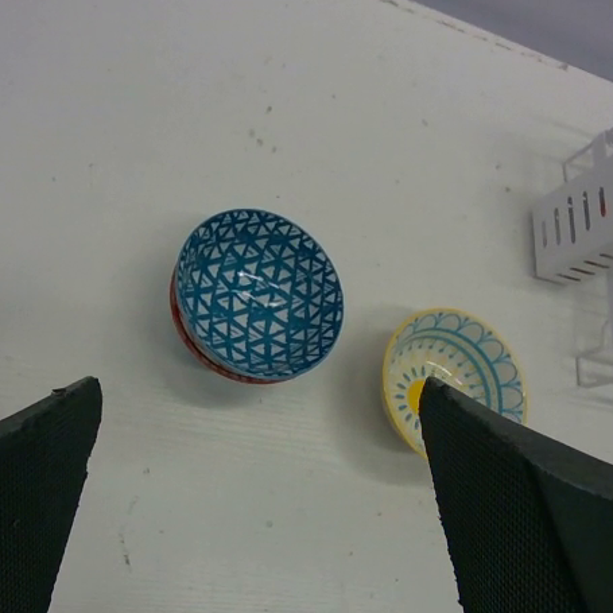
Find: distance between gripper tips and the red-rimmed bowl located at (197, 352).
about 18.7cm
